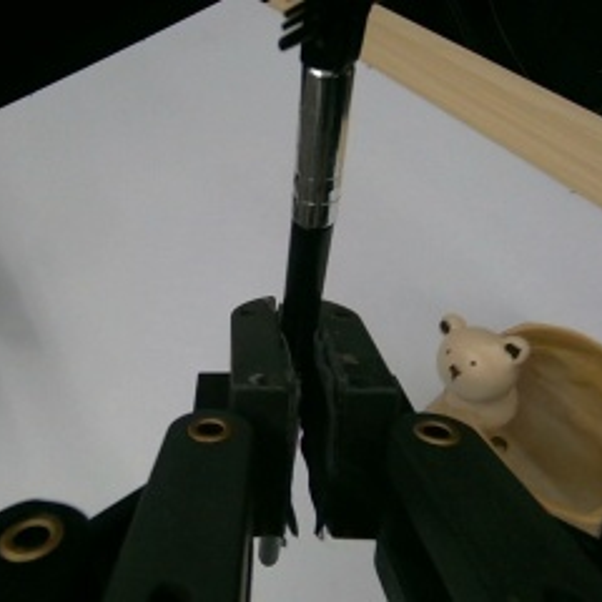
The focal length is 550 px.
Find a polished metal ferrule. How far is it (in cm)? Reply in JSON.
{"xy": [327, 84], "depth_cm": 6.9}
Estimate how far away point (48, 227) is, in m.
0.415
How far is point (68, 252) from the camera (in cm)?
39.6
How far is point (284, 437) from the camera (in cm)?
7.8
